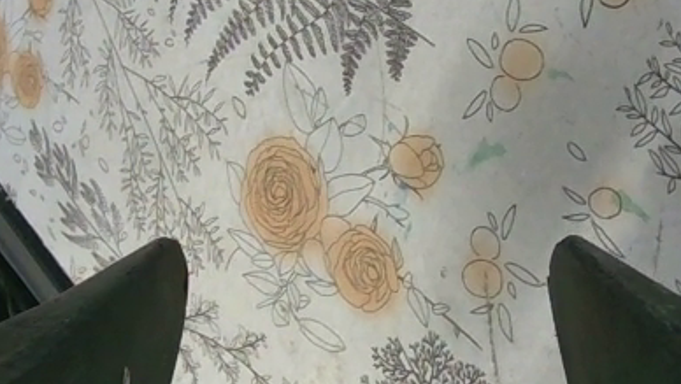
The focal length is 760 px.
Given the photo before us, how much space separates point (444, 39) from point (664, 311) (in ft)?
0.42

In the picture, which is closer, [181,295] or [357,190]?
[181,295]

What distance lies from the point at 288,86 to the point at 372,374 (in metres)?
0.10

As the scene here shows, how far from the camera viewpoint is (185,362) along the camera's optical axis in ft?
1.00

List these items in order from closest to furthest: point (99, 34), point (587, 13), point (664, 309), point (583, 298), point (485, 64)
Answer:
point (664, 309), point (583, 298), point (587, 13), point (485, 64), point (99, 34)

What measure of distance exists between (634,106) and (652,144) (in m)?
0.01

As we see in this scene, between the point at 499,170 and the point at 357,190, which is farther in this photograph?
the point at 357,190

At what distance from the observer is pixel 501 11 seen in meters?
0.20

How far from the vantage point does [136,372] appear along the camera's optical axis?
0.401ft

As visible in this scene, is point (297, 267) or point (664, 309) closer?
point (664, 309)

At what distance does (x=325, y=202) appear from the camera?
247 mm

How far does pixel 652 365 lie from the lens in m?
0.10

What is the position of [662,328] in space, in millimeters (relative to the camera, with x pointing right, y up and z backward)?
(40, -17, -94)

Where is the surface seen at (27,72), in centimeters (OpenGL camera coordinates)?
(-14.9, 5.7, -36.5)

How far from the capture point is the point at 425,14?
0.707 feet

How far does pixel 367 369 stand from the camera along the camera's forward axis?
0.795ft

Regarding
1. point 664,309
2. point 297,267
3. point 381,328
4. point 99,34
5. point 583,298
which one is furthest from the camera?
point 99,34

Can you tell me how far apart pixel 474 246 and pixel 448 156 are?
2.6 centimetres

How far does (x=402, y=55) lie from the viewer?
0.729 feet

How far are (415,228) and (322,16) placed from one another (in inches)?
2.92

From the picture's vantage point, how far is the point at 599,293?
11.8 cm

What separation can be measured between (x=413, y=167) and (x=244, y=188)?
0.242 feet

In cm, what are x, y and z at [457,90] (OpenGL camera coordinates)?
(3.3, 2.9, -21.1)
